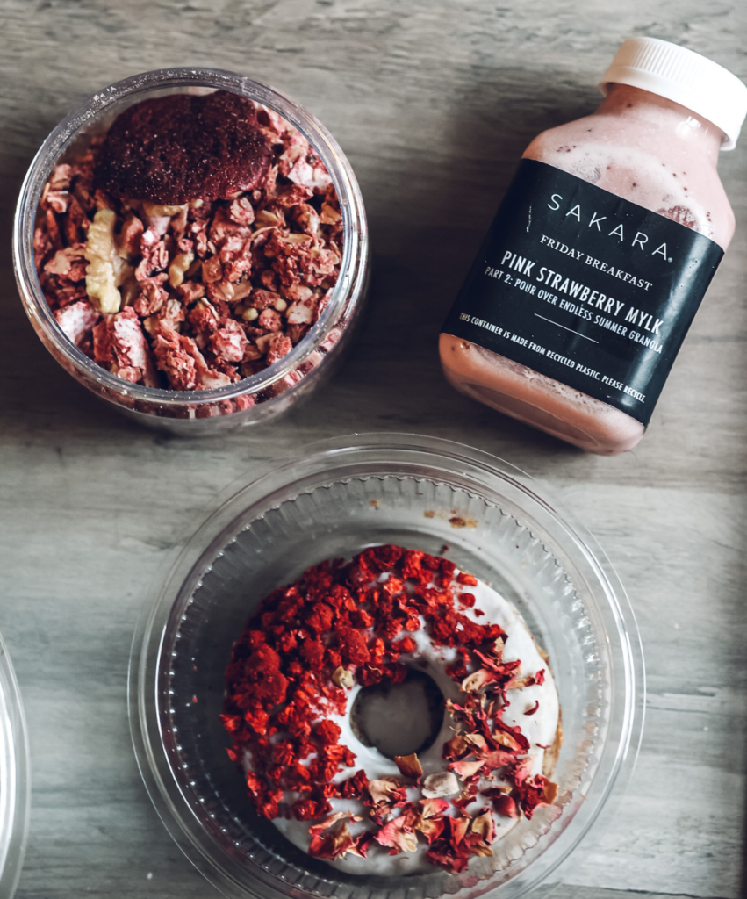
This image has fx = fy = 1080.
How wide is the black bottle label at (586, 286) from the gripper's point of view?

0.054 m

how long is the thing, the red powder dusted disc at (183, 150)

0.042 m

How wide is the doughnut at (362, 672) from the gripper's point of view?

0.089 m

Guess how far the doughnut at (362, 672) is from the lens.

0.277 m

